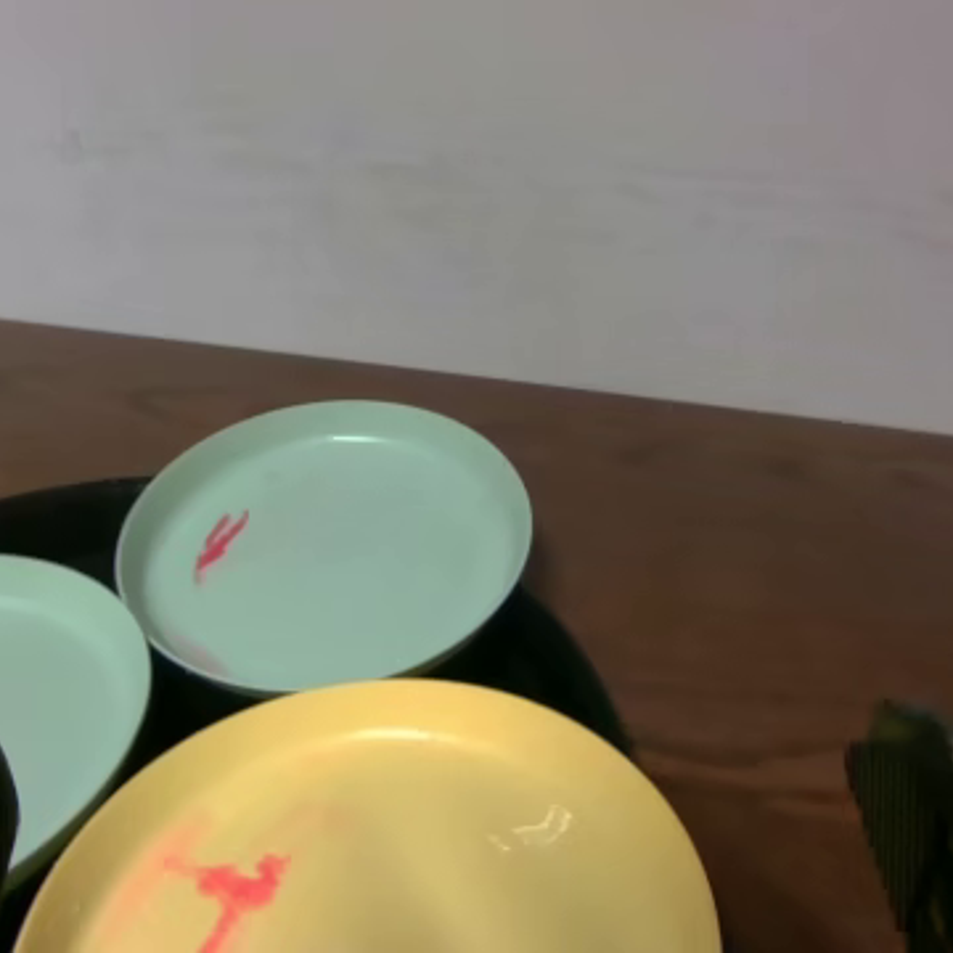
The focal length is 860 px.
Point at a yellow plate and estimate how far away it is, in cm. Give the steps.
Location: (393, 816)
Endpoints: (93, 816), (673, 816)
Size in the image = 673 - 93 = 580 px
True size ~ 17.4 cm
Depth = focal length * true size / size in the image = 860 * 17.4 / 580 = 25.8 cm
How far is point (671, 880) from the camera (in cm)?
24.0
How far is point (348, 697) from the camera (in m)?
0.299
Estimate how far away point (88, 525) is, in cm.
42.1
